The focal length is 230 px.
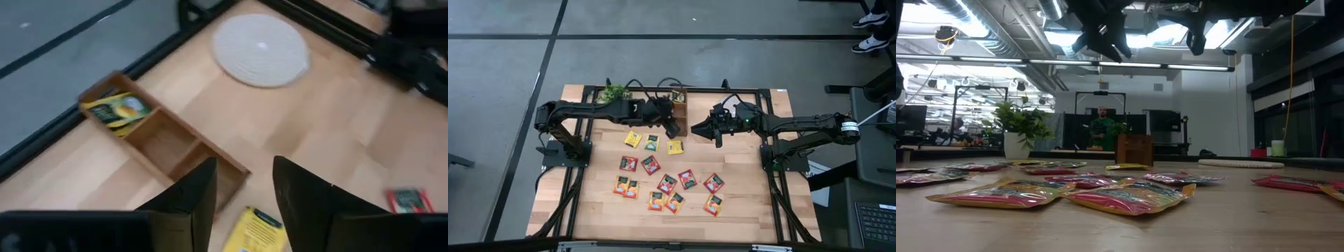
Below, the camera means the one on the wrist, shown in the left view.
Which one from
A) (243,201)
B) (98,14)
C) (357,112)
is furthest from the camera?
(98,14)

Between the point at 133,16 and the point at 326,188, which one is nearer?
the point at 326,188

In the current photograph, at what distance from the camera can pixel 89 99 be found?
308 millimetres

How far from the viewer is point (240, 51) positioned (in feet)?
1.447

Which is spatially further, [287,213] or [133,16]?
[133,16]

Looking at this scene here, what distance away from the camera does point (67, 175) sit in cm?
31.5

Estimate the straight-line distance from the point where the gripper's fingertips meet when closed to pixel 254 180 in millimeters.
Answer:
236

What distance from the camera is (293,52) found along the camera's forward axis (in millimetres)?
452

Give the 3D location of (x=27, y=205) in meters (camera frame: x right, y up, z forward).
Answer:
(-0.259, -0.100, 0.294)

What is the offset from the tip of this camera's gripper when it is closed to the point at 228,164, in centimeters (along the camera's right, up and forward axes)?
(-0.7, -2.9, 19.0)

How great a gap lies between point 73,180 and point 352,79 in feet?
1.660

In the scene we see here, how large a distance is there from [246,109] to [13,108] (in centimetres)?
138.6

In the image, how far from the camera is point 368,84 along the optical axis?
0.440 metres

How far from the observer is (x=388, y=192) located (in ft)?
1.129

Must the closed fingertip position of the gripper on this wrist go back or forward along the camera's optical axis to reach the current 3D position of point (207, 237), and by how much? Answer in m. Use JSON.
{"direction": "back", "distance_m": 0.032}

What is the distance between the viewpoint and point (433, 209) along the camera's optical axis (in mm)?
335

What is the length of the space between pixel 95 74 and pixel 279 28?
48.05 inches

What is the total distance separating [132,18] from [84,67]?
0.489 m

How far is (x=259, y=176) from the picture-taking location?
34.0cm

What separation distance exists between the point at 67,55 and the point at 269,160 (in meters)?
1.521

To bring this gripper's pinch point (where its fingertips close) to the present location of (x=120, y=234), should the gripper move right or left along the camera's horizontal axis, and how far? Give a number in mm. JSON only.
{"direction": "left", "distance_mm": 27}

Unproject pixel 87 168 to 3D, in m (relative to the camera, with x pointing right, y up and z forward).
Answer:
(-0.198, -0.058, 0.322)

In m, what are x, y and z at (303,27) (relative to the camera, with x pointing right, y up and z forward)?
(0.172, 0.221, 0.498)

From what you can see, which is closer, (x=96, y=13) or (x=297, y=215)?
(x=297, y=215)

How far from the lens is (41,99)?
121.2 centimetres

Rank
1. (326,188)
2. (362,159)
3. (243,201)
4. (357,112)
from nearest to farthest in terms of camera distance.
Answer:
(326,188), (243,201), (362,159), (357,112)

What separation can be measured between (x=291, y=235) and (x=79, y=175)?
32.6 cm
